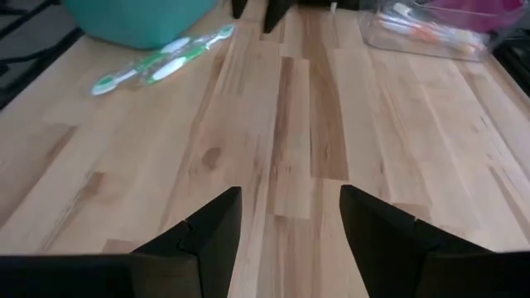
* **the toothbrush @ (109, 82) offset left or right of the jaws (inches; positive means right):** -8.6
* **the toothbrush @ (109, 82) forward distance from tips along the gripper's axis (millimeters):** 256
